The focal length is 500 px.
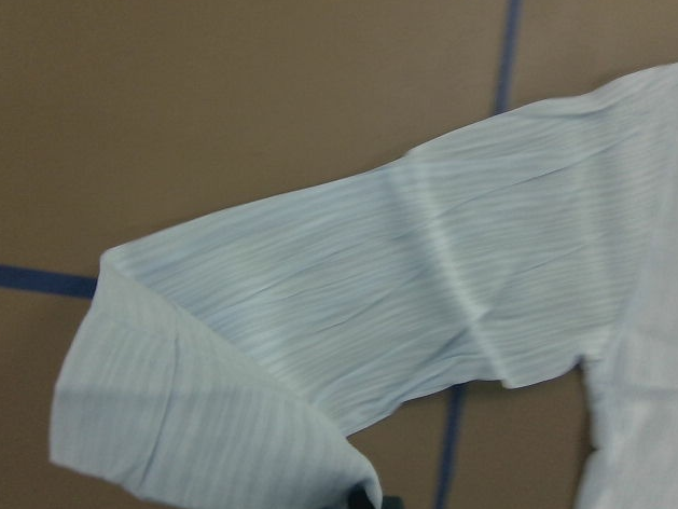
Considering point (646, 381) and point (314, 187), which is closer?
point (314, 187)

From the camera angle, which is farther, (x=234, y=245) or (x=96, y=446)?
(x=234, y=245)

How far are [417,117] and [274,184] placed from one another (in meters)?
0.08

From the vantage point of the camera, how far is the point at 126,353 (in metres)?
0.18

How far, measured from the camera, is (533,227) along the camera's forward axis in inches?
10.10

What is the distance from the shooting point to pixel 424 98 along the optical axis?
9.61 inches

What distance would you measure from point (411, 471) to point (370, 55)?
19.7 centimetres

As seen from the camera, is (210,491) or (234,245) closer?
(210,491)

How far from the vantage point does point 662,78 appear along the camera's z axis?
0.28m

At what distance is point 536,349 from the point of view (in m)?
0.26

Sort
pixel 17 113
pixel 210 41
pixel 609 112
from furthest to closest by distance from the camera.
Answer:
1. pixel 609 112
2. pixel 210 41
3. pixel 17 113

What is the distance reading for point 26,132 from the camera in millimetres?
198

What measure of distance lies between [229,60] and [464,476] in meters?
0.22

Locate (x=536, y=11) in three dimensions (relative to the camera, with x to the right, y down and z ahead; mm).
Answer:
(104, -128, 264)

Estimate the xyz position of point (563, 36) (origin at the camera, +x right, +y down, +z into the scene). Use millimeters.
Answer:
(120, -117, 267)

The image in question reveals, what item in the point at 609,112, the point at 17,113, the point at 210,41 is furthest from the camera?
the point at 609,112

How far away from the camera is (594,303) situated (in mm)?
266

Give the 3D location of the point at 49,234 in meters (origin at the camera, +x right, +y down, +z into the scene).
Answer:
(-0.115, -0.008, 0.198)

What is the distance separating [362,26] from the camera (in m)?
0.24

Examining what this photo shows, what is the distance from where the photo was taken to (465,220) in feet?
0.81

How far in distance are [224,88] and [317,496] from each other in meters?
0.17

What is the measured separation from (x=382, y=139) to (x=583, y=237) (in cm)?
12.1
